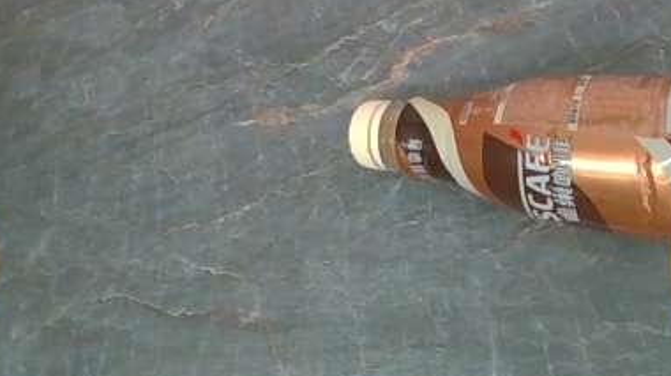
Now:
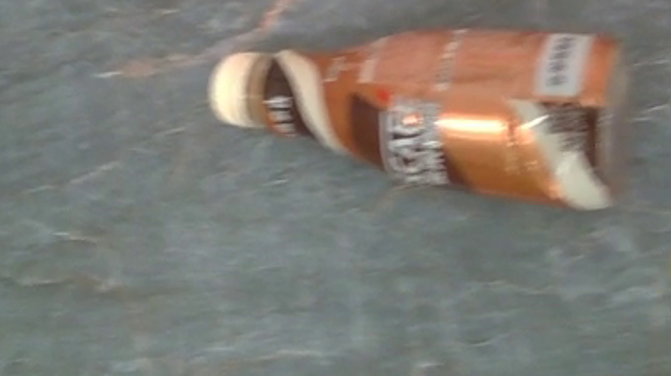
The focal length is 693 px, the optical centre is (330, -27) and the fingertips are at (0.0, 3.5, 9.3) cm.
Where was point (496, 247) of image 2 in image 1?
[630, 288]
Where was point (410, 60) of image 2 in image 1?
[540, 103]
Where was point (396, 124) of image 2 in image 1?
[530, 162]
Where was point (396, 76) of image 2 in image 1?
[527, 118]
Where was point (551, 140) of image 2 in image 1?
out of view
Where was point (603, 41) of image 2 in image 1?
out of view
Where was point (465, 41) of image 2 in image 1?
[592, 85]
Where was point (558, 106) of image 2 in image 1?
out of view
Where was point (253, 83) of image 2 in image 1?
[386, 128]
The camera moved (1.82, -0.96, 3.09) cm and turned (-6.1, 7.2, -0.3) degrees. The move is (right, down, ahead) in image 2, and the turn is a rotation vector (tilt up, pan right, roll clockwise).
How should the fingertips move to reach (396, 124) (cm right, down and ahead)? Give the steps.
Same point in image 1: (530, 162)
Lens distortion: small
Corrected for the turn = (530, 162) rotated by (6.1, -7.2, 0.3) degrees = (434, 81)
Shift in y = 81 - 124 = -43 px
Pixels from centre = 81 - (-27) = 108 px
Depth = (focal length * move down - pixels from centre * move ahead) / shift = (693 * (-0.96) - 108 * 3.09) / (-43) = (-665.28 - 333.72) / (-43) = -999 / (-43) = 23.2 cm
Right of the camera = (x - centre x) * depth / focal length = (396 - 330) * 23.2 / 693 = 2.2 cm
Down from the camera = (y - centre y) * depth / focal length = (124 - (-27)) * 23.2 / 693 = 5.1 cm
Offset = (right, down, depth) - fingertips = (2.2, 5.1, 23.2) - (0.0, 3.5, 9.3) = (2.2, 1.6, 13.9) cm
Between the fingers? no
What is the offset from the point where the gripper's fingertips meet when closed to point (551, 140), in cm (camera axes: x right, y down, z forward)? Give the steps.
Same point in image 1: out of view, so can't triangulate
Depth by eye ~ 21.5 cm
Right of the camera = (x - centre x) * depth / focal length = (551 - 330) * 21.5 / 693 = 6.9 cm
Down from the camera = (y - centre y) * depth / focal length = (140 - (-27)) * 21.5 / 693 = 5.2 cm
Offset = (right, down, depth) - fingertips = (6.9, 5.2, 21.5) - (0.0, 3.5, 9.3) = (6.9, 1.7, 12.2) cm
Between the fingers? no
